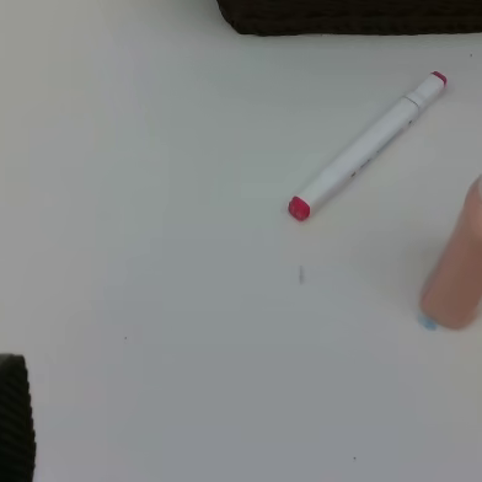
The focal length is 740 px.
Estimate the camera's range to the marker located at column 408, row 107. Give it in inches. The marker located at column 408, row 107 sits about 18.5 inches away.
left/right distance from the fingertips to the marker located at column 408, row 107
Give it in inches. 3.9 inches right, roughly.
